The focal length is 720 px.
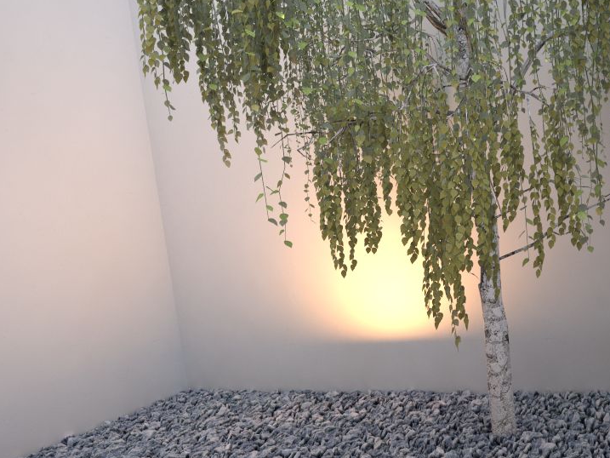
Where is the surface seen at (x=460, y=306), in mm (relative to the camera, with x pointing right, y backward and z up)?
(425, -1995, -216)

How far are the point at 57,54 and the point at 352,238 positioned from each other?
2.57 meters

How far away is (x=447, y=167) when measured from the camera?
2050mm

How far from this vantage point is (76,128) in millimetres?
4448

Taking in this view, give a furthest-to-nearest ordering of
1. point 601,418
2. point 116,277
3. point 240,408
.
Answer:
point 116,277 > point 240,408 > point 601,418

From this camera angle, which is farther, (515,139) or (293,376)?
(293,376)

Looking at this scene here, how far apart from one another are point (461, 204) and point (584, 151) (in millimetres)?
1590

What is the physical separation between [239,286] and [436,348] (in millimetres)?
1319

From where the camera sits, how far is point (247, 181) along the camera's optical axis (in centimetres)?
441

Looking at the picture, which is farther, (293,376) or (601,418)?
(293,376)

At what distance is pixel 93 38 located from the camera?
458cm

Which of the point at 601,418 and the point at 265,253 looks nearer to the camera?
the point at 601,418

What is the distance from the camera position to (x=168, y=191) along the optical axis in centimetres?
478

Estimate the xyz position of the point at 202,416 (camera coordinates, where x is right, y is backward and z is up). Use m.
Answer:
(-0.51, -4.19, -1.02)

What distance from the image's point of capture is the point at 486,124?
1.91 metres

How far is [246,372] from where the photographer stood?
4.59 metres

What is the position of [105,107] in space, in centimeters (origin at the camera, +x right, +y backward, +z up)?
(-107, -460, 67)

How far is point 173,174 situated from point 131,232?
16.1 inches

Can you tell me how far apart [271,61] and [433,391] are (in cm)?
207

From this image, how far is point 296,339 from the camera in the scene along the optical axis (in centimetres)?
434

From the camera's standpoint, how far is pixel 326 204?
2318mm

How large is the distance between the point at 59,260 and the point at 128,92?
107cm

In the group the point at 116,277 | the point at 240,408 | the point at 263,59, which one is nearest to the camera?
the point at 263,59
